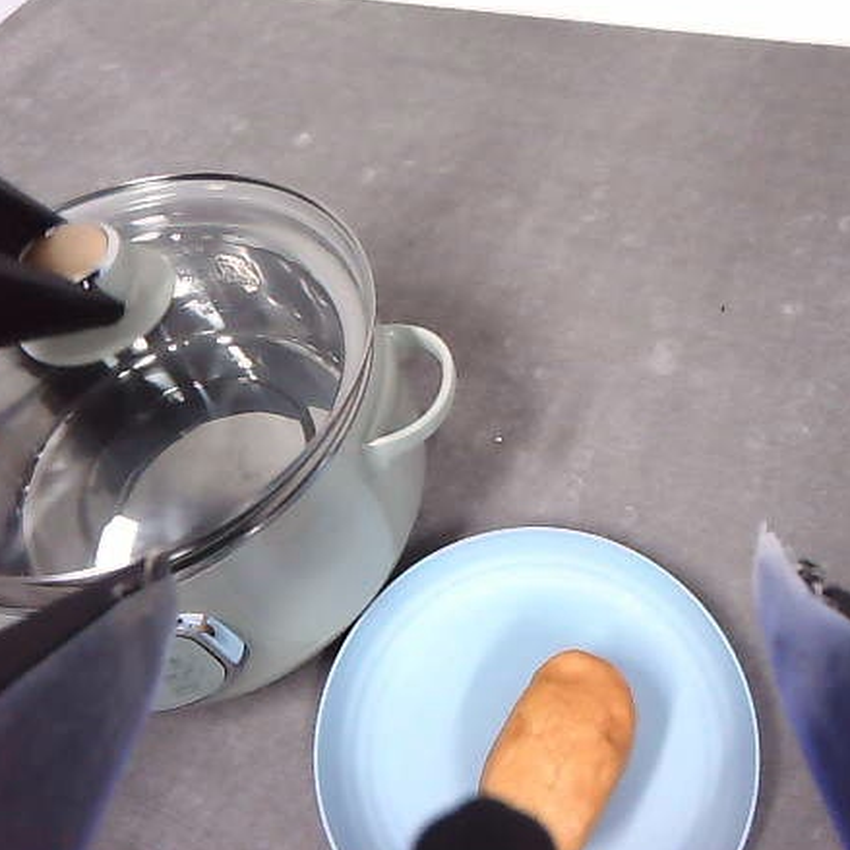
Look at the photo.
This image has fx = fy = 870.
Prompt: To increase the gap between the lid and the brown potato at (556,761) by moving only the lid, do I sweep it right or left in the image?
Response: left

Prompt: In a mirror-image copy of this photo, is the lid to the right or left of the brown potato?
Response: right

